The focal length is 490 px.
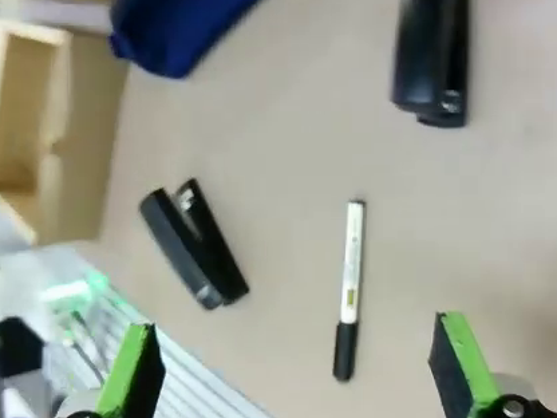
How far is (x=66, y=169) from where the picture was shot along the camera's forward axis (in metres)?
0.494

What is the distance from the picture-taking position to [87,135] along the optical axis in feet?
1.639

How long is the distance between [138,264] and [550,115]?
425 mm

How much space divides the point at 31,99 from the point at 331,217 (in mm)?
482

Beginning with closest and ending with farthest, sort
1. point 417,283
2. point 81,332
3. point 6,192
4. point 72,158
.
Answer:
point 417,283 → point 72,158 → point 6,192 → point 81,332

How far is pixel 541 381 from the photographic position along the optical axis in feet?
0.885

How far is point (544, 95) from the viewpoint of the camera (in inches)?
10.24

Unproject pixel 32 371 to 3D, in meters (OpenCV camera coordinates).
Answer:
(-1.184, 0.790, 2.059)

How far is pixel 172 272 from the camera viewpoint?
48.0cm

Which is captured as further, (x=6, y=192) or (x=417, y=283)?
(x=6, y=192)

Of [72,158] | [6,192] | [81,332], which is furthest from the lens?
[81,332]

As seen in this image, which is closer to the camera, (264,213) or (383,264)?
(383,264)

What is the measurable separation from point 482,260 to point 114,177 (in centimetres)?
40.6

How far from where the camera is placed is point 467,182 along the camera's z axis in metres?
0.297

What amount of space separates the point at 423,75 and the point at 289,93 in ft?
0.464

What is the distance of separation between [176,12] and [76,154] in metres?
0.203

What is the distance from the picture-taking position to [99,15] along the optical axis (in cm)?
54.2

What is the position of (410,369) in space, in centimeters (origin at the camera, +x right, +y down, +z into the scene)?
(9.5, 11.5, 32.8)

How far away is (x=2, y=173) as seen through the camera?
0.611 metres

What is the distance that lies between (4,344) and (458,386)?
7.495 feet

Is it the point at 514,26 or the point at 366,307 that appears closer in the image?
the point at 514,26

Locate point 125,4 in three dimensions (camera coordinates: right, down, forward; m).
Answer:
(-0.126, -0.169, 0.365)

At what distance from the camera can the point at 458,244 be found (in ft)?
0.994
